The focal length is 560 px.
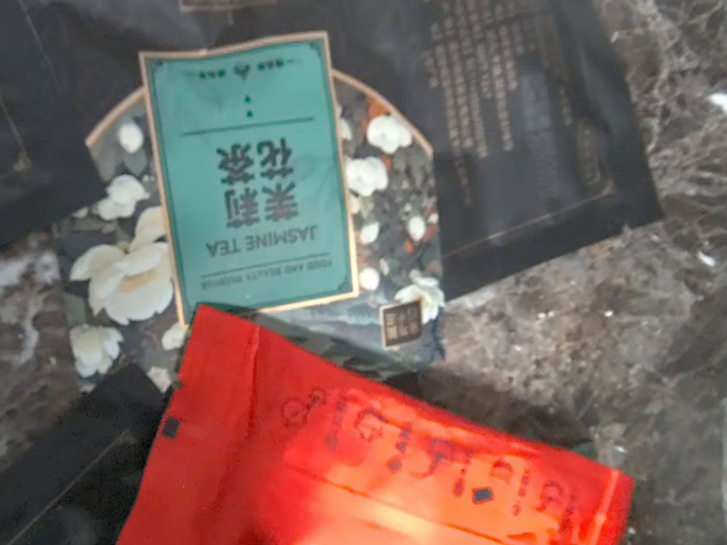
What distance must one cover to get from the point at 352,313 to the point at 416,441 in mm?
27

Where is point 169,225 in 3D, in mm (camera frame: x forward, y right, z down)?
(102, -37, -8)

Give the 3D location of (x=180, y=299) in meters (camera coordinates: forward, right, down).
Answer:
(0.104, -0.036, 0.005)

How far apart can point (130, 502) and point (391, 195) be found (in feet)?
0.250

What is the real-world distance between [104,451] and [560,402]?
107 mm

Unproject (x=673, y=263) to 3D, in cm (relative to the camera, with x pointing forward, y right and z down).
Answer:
(16.1, 7.9, -0.2)

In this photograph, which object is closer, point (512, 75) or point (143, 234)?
point (143, 234)

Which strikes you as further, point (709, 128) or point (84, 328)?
point (709, 128)

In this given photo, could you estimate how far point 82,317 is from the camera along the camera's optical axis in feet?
0.326

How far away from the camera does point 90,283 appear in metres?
0.100

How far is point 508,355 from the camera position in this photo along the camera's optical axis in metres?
0.140

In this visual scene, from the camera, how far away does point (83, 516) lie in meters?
0.095

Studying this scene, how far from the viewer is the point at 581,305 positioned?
0.488ft

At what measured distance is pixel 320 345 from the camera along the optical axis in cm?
11.5

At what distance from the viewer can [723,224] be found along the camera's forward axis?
16.8cm

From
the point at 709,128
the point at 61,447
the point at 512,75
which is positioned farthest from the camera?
the point at 709,128

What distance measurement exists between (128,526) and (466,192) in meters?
0.093

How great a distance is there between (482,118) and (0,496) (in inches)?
4.73

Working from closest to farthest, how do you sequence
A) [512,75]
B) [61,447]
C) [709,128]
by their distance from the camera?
[61,447] < [512,75] < [709,128]

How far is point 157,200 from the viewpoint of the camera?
0.333 ft

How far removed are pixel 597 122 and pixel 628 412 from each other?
0.069 metres

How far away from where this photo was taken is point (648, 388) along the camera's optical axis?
15.8cm

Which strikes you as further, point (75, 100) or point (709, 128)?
point (709, 128)
